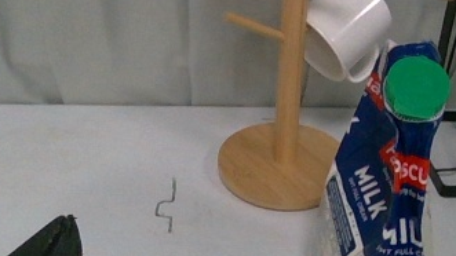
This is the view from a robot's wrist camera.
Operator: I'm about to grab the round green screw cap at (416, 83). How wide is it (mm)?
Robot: 30
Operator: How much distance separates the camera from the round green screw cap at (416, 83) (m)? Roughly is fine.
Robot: 0.27
